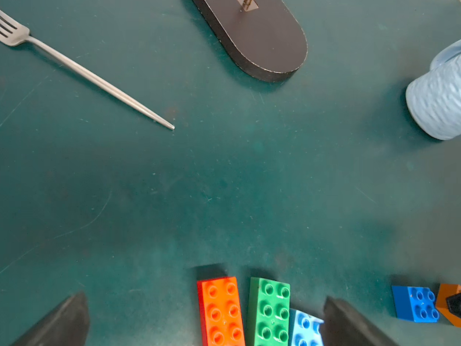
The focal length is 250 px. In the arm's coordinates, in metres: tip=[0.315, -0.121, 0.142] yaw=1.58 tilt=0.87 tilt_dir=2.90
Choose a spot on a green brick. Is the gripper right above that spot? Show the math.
Green brick: pixel (269, 294)
Going straight down, the gripper lands at: (163, 293)
Offset right in the image ~ 0.089 m
Offset up in the image ~ -0.002 m
Image right, in the arm's axes = (cos(yaw), sin(yaw)) = (cos(1.58), sin(1.58)) = (-0.009, 1.000)
Image up, in the arm's axes = (-sin(yaw), cos(yaw)) = (-1.000, -0.009)
Move = offset right * image right + offset up * image up = 0.089 * (-0.009, 1.000) + (-0.002) * (-1.000, -0.009) = (0.001, 0.089) m
Goal = tip + move = (0.315, -0.121) + (0.001, 0.089) = (0.316, -0.032) m
Distance to move = sqrt(0.001**2 + 0.089**2) = 0.089 m
Lined up (within 0.02 m)? 0.089 >= 0.02, so no
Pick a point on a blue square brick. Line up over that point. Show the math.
Blue square brick: pixel (413, 299)
Going straight down, the gripper lands at: (163, 293)
Offset right in the image ~ 0.258 m
Offset up in the image ~ -0.009 m
Image right, in the arm's axes = (cos(yaw), sin(yaw)) = (cos(1.58), sin(1.58)) = (-0.009, 1.000)
Image up, in the arm's axes = (-sin(yaw), cos(yaw)) = (-1.000, -0.009)
Move = offset right * image right + offset up * image up = 0.258 * (-0.009, 1.000) + (-0.009) * (-1.000, -0.009) = (0.007, 0.258) m
Goal = tip + move = (0.315, -0.121) + (0.007, 0.258) = (0.322, 0.137) m
Distance to move = sqrt(0.007**2 + 0.258**2) = 0.258 m
Lined up already (within 0.02 m)? 0.258 >= 0.02, so no
